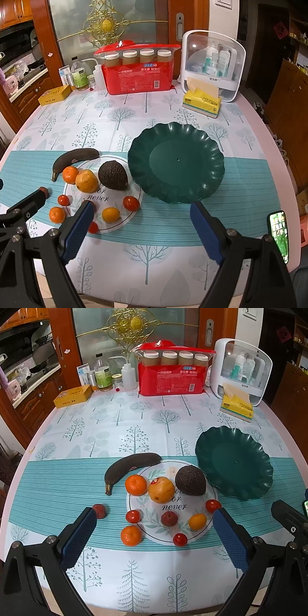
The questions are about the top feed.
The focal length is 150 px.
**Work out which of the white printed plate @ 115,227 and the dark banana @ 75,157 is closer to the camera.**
I'd say the white printed plate.

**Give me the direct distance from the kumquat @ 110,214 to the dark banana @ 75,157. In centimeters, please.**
18.8 cm or so.

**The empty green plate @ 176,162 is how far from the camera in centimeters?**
Somewhere near 35.5 cm.

